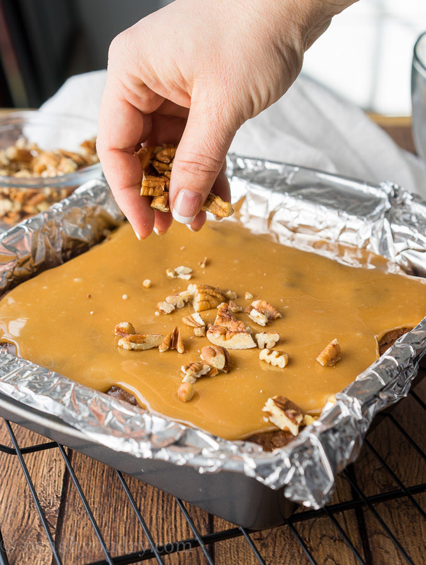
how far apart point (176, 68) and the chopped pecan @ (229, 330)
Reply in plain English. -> Roughly 12.2cm.
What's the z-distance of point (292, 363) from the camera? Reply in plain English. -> The depth is 41.1cm.
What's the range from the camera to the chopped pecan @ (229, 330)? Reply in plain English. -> It's 42.2cm away.
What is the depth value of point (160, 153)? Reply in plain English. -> About 45.5cm.
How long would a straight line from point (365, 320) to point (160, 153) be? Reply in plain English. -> About 13.3cm.
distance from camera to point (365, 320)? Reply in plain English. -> Close to 44.2cm.
